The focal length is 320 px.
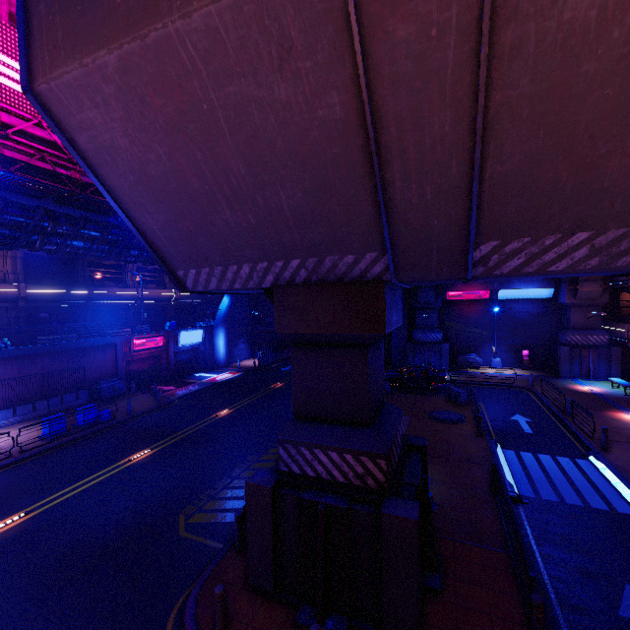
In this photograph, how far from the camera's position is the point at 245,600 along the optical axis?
7434 mm

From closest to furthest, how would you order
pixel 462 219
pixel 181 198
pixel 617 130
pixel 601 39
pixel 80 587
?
1. pixel 601 39
2. pixel 617 130
3. pixel 462 219
4. pixel 181 198
5. pixel 80 587

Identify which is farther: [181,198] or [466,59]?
[181,198]

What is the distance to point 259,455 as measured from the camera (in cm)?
1501

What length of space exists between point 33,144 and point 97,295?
1255 cm

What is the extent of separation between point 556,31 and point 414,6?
158cm

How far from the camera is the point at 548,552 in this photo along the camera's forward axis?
29.1 feet

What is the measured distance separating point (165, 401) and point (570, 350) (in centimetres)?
3315

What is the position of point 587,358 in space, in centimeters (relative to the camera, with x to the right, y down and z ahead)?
(2275, 366, 2633)

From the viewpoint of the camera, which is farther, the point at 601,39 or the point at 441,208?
the point at 441,208

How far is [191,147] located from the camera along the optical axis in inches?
219

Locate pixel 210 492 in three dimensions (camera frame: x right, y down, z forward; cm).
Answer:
(-403, 683, 1210)

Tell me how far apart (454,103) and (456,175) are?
98 centimetres

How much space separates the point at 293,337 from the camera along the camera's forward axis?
304 inches

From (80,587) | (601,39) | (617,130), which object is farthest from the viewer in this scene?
(80,587)

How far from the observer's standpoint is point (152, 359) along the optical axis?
98.5ft

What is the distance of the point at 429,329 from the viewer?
104ft

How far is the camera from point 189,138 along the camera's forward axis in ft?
17.9

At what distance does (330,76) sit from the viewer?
4.28 m

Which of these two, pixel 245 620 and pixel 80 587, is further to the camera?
pixel 80 587

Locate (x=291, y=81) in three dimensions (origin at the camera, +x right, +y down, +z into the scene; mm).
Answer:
(-326, -3293, 4438)

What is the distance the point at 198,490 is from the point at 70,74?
12.9 m

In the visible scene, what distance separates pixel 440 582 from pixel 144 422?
18.2 m
